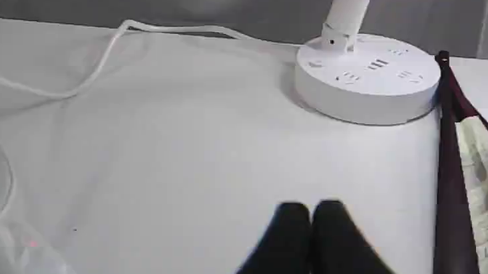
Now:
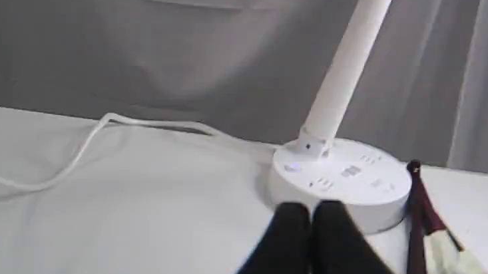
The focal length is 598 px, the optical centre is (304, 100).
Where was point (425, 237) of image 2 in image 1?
[457, 123]
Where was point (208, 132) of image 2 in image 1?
[231, 35]
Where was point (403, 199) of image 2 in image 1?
[432, 88]
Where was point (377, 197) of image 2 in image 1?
[405, 87]
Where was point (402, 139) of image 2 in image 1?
[428, 37]
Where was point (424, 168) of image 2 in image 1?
[453, 58]
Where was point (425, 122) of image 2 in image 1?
[451, 17]
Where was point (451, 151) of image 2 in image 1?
[479, 46]
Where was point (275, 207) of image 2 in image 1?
[302, 103]
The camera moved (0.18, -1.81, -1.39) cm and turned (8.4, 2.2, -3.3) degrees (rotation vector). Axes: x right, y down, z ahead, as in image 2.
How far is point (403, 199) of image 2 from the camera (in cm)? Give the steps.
Match in image 1: (432, 88)
Lens distortion: small
Without the rotation = (432, 88) rotated by (-8.4, -2.2, 3.3) degrees = (407, 183)
Shift in y = 183 - 199 = -16 px
Pixels from centre = 183 - 100 = 83 px
Depth = (focal length * move down - pixels from centre * move ahead) / shift = (598 * (-1.81) - 83 * (-1.39)) / (-16) = (-1082.38 - (-115.37)) / (-16) = -967.01 / (-16) = 60.4 cm
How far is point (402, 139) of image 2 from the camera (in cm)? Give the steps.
Match in image 1: (428, 37)
Lens distortion: small
Without the rotation = (428, 37) rotated by (-8.4, -2.2, 3.3) degrees = (405, 132)
Shift in y = 132 - 139 = -7 px, too small to triangulate
Depth ~ 147.1 cm
